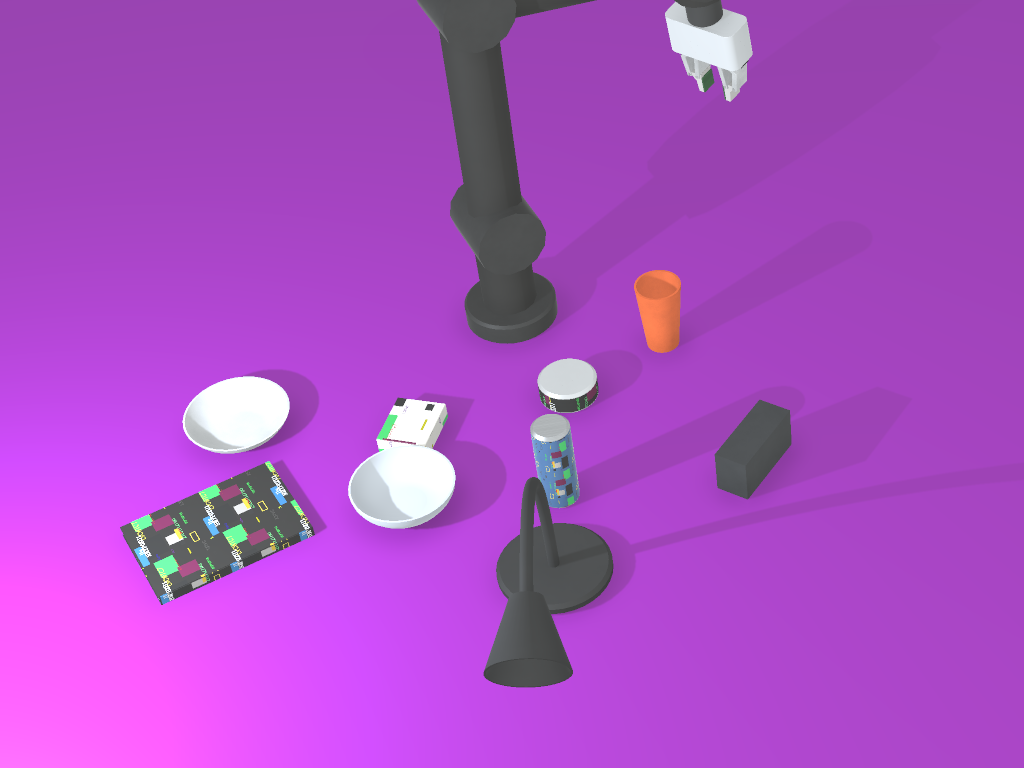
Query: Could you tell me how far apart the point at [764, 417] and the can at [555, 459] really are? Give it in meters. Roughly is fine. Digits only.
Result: 0.3
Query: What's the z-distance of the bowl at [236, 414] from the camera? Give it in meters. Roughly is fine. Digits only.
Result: 3.1
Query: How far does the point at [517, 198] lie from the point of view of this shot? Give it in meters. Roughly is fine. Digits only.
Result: 3.0
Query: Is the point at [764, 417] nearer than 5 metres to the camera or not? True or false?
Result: True
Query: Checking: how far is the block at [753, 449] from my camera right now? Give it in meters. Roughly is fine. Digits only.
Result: 2.8
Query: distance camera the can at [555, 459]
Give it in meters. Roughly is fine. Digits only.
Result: 2.8
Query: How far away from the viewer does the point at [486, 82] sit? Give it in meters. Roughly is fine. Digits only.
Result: 2.9
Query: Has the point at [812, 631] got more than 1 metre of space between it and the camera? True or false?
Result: True
